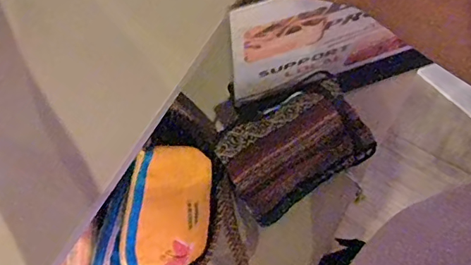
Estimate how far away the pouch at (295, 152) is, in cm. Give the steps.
Edge pixels: (235, 192), (354, 111)
Real span ~ 16.2 cm
Apparent span = sqrt((354 - 235)**2 + (192 - 111)**2) = 144 px
Focal length ~ 470 px
Depth = focal length * real span / apparent span = 470 * 16.2 / 144 = 52.9 cm
